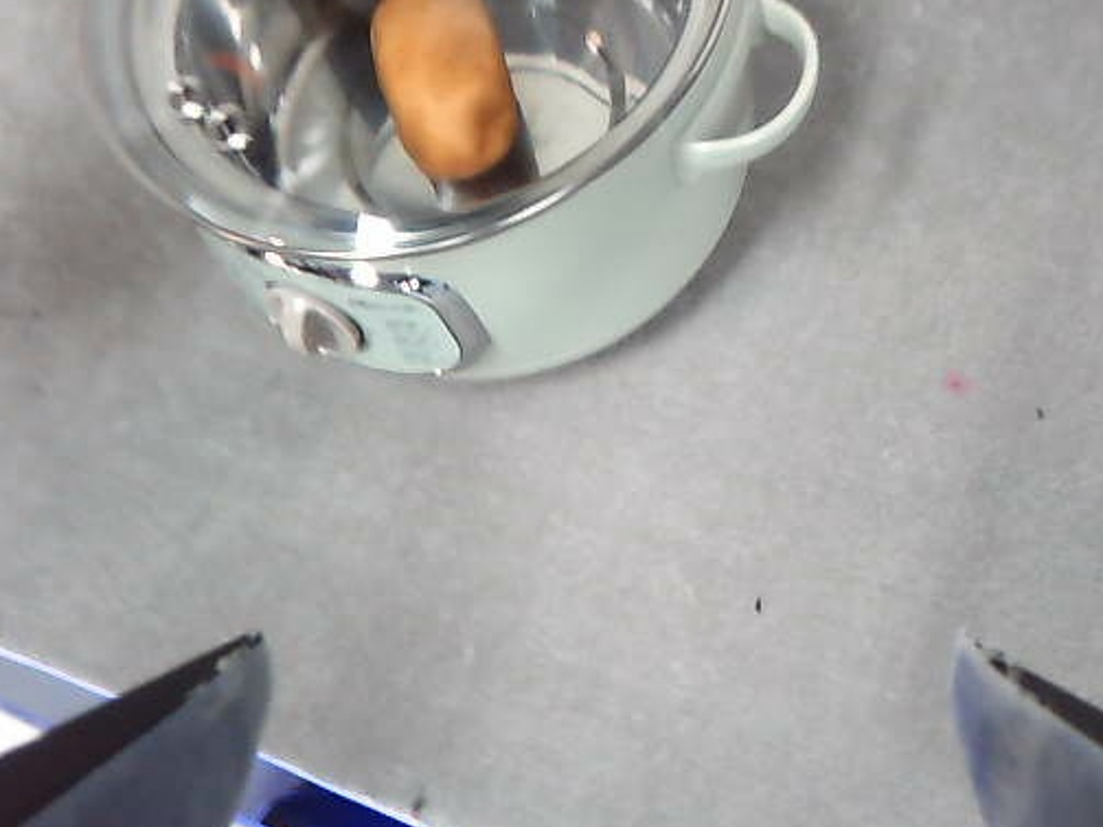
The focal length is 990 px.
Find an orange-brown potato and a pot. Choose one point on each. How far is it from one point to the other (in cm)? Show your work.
Orange-brown potato: pixel (444, 71), depth ≈ 38.8 cm
Pot: pixel (551, 277), depth ≈ 37.6 cm
Difference across the image ≈ 9.3 cm
Depth difference = 38.8 - 37.6 = 1.2 cm
Total distance = √(difference across the image² + depth difference²) = √(9.3² + 1.2²) = 9.4 cm
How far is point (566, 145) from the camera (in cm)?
46.2
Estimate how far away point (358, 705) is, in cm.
42.8
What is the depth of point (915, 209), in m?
0.47
